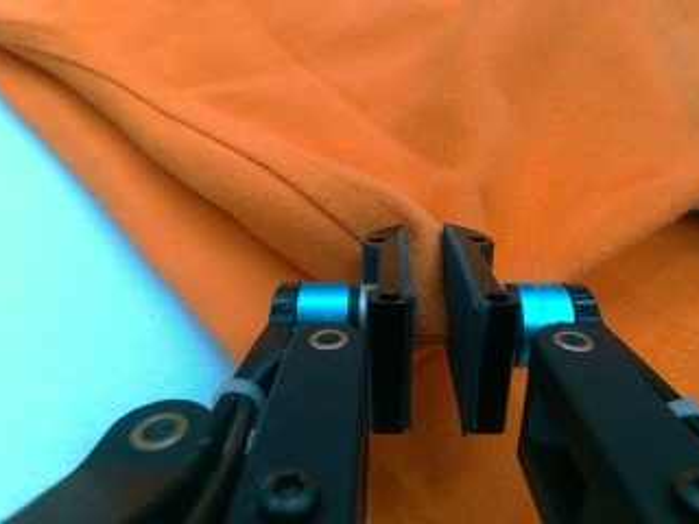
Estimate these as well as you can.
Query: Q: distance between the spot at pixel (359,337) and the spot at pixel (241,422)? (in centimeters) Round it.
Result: About 2 cm apart.
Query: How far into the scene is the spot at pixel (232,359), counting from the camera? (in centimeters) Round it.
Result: About 11 cm.
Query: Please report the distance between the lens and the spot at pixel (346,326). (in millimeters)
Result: About 74 mm from the camera.
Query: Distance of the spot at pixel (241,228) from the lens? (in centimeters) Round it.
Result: Maybe 13 cm.
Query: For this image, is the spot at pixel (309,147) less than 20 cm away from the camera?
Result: yes
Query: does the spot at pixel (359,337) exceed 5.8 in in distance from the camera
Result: no
